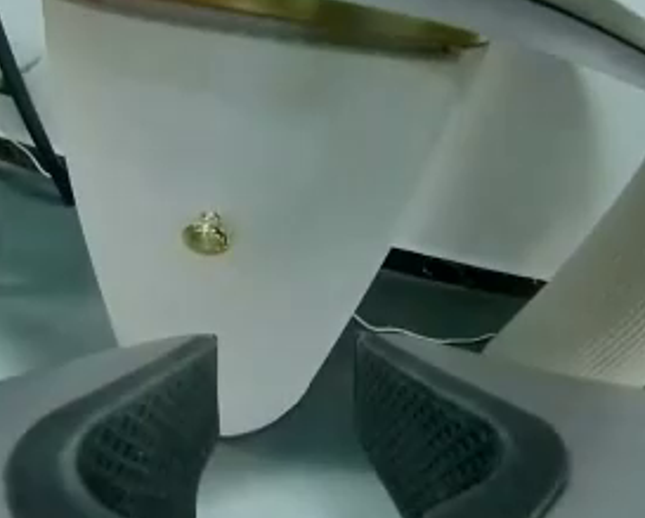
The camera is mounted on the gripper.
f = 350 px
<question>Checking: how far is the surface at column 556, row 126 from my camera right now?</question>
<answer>69.6 centimeters</answer>
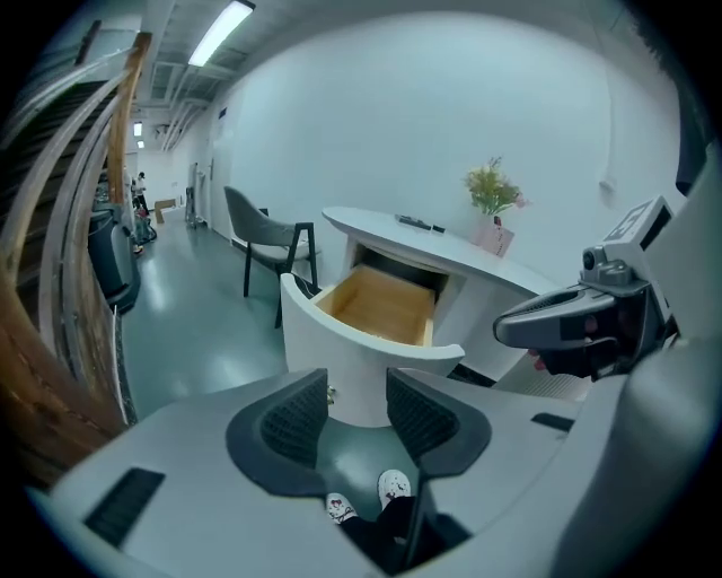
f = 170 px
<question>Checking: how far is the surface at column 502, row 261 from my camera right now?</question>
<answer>46.9 centimeters</answer>
